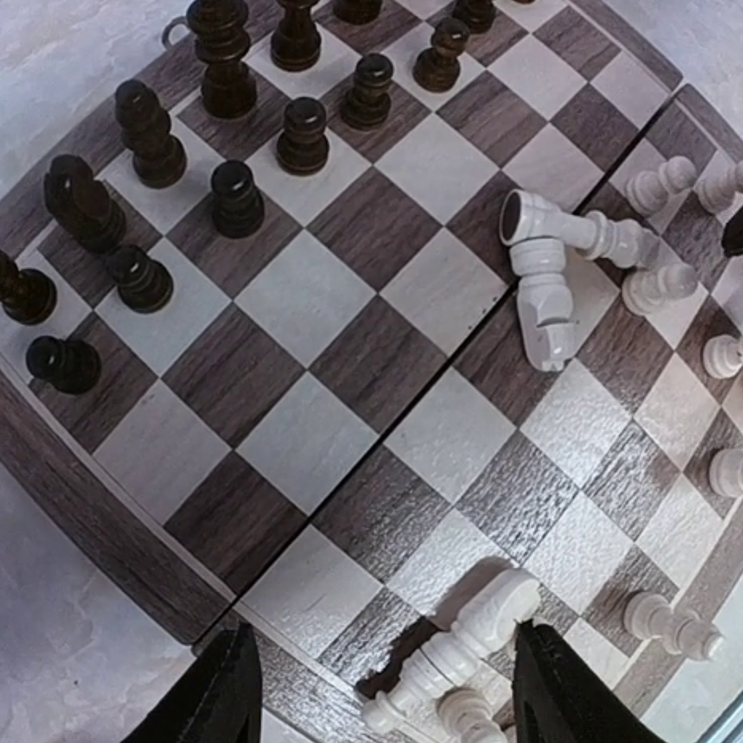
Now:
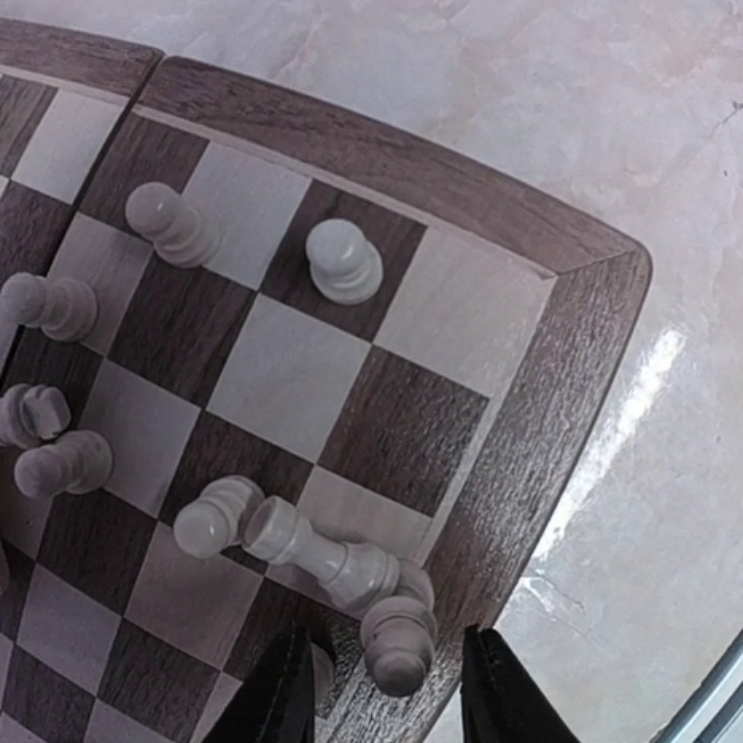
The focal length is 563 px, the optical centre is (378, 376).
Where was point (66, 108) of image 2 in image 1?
[629, 67]
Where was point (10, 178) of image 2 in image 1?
[589, 82]
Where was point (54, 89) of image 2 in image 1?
[618, 48]
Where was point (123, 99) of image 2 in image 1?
[667, 89]
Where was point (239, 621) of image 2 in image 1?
[701, 434]
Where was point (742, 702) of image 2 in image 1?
out of view
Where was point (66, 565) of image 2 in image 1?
[601, 365]
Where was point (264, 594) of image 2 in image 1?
[718, 418]
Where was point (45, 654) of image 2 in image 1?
[548, 443]
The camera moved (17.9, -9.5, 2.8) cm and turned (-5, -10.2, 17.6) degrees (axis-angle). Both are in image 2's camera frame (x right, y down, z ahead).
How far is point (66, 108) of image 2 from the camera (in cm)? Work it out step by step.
In image 1: (629, 67)
Lens distortion: too large to triangulate
Depth ≈ 13.3 cm
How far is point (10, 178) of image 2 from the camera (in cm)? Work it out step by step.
In image 1: (589, 82)
Lens distortion: too large to triangulate
Depth ≈ 13.3 cm
